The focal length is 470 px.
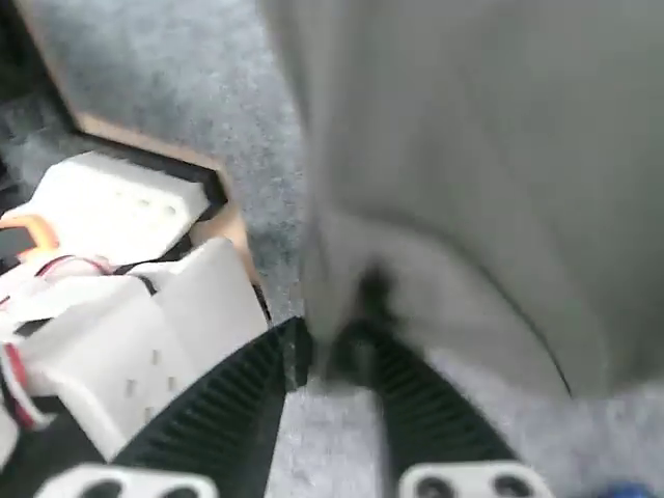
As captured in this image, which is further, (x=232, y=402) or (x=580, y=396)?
(x=580, y=396)

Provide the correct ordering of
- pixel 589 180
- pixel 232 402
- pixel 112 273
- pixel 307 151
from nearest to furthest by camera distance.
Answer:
pixel 232 402, pixel 589 180, pixel 307 151, pixel 112 273

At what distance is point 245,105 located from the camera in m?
0.164

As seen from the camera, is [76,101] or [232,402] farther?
[76,101]

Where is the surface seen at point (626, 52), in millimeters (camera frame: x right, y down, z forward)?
(81, -56, 133)

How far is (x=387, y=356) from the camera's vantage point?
116 millimetres

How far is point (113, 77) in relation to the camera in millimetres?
170

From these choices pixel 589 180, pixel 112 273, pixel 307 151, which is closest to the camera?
pixel 589 180

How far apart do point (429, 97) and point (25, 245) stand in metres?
0.164

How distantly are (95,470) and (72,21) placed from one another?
15.6 cm

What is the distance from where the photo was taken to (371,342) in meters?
0.122

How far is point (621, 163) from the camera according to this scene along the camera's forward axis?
0.145m

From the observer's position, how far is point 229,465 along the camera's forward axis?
0.268 feet

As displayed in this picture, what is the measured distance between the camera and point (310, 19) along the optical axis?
0.145 m

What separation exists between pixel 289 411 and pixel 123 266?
108 millimetres

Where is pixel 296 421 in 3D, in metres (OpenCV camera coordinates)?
(-0.023, 0.088, 0.239)

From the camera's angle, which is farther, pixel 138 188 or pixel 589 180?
pixel 138 188

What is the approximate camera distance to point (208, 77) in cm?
16.2

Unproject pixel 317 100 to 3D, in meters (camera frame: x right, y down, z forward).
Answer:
(-0.008, -0.047, 0.148)

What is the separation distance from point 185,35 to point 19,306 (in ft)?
0.342

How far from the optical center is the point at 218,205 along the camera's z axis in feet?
0.609

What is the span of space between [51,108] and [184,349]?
0.350ft

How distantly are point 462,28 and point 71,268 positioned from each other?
15.9 cm
